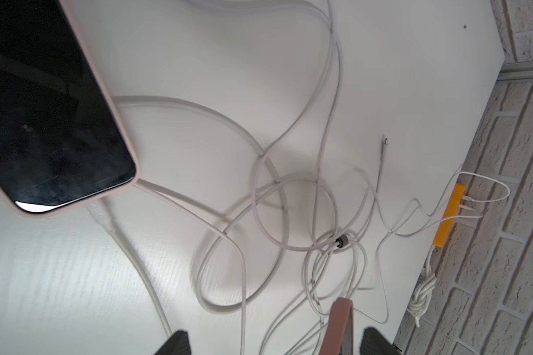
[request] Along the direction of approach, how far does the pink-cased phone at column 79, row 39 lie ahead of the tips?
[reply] Roughly 110 millimetres ahead of the tips.
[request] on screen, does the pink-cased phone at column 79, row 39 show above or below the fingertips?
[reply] The pink-cased phone at column 79, row 39 appears above the fingertips in the image.
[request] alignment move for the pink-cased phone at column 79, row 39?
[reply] 121 millimetres left and 102 millimetres up to line up with the pink-cased phone at column 79, row 39.
